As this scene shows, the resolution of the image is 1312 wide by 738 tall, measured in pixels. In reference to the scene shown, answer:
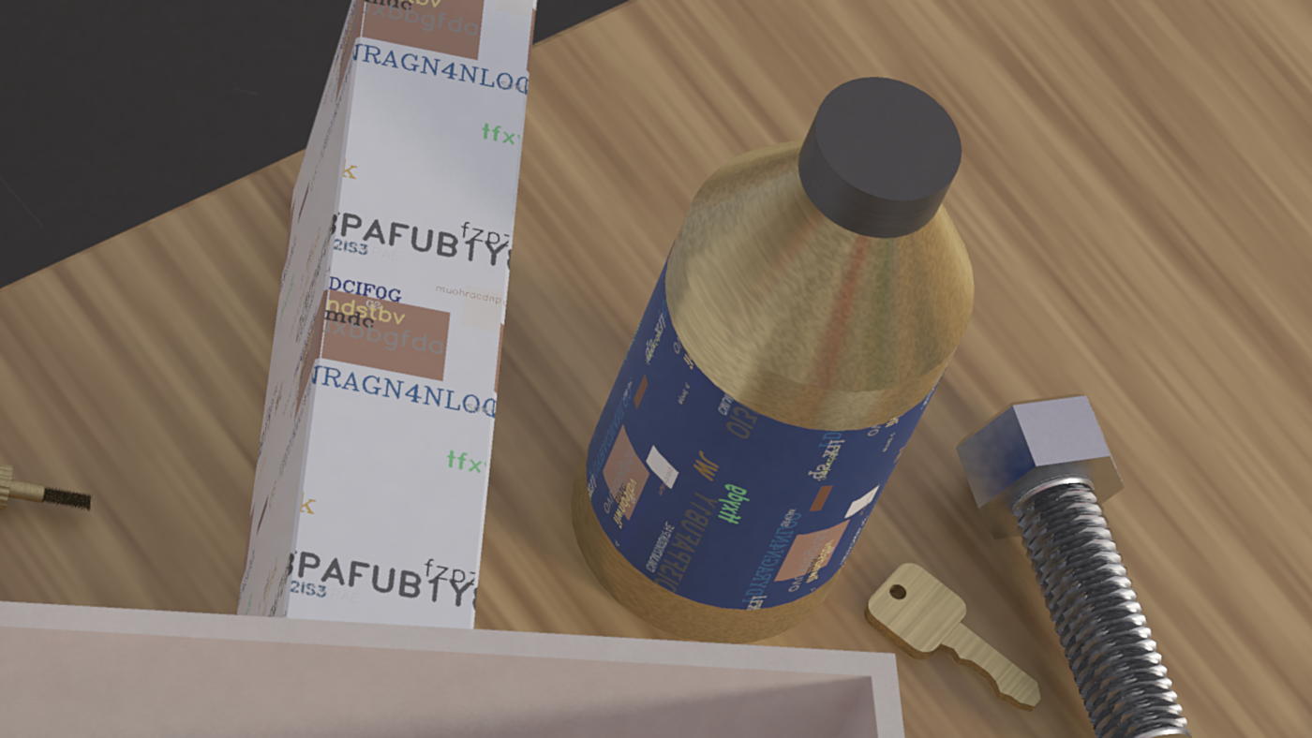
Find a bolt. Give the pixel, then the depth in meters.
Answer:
(1074, 555), 1.074 meters

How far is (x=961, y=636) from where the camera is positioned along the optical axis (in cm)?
107.8

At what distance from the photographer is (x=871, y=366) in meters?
0.984

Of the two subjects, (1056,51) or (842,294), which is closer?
(842,294)

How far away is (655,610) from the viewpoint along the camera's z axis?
3.477 feet

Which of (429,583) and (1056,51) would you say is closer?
(429,583)

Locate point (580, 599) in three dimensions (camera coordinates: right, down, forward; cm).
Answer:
(-1.6, 5.0, 106.4)

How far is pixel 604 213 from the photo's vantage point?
1.123m

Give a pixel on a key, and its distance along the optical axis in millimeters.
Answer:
[943, 630], 1077 millimeters

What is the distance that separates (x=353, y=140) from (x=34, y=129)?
1178 millimetres

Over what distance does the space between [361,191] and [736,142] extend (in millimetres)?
166

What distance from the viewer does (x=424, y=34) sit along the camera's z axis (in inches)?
40.35

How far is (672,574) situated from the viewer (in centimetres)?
104.8

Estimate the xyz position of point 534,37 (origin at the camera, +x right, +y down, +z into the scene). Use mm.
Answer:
(-56, -152, 2258)

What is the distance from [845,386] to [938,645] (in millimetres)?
110

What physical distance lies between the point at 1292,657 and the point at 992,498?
80 millimetres

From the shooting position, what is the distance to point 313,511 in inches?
37.53

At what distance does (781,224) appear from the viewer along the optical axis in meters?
0.977

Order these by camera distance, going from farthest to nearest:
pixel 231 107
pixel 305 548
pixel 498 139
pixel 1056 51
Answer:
pixel 231 107, pixel 1056 51, pixel 498 139, pixel 305 548
